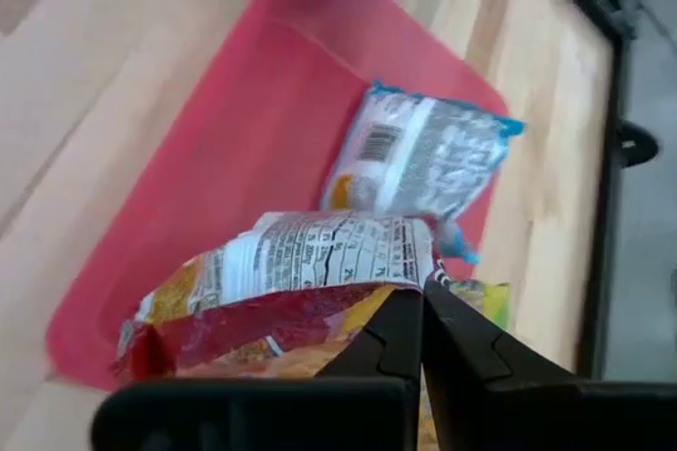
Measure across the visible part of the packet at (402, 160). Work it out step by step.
Physical size ≈ 9.8 cm
Opposite edges: (345, 140), (482, 188)
Size in the image = sqrt((482 - 345)^2 + (188 - 140)^2) = 145 px
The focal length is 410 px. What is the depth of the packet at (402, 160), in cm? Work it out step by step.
Distance = focal length * physical size / size in the image = 410 * 9.8 / 145 = 27.7 cm
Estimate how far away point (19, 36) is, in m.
0.206
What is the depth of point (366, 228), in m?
0.119
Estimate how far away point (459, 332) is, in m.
0.073
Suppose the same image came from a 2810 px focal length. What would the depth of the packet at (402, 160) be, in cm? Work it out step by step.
Distance = focal length * physical size / size in the image = 2810 * 9.8 / 145 = 189.9 cm
